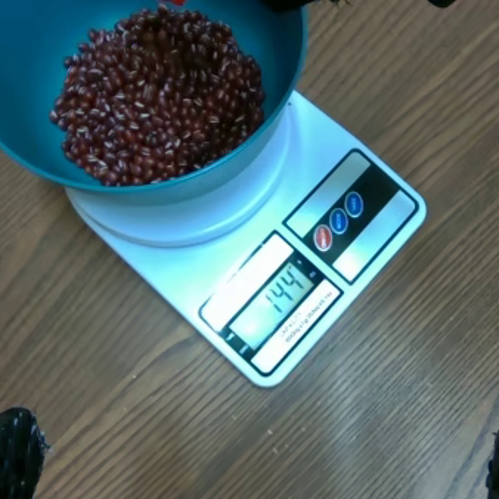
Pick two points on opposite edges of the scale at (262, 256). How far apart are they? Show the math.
Physical span ≈ 15.0 cm
Opposite edges: (164, 296), (332, 120)
Span in the image = sqrt((332 - 164)^2 + (296 - 120)^2) = 243 px
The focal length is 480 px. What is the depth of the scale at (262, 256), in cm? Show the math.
Depth = focal length * physical span / span in the image = 480 * 15.0 / 243 = 29.6 cm
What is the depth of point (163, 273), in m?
0.28
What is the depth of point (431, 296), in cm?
29.5
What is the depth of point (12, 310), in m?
0.30
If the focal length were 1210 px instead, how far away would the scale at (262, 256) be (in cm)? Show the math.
Depth = focal length * physical span / span in the image = 1210 * 15.0 / 243 = 74.7 cm
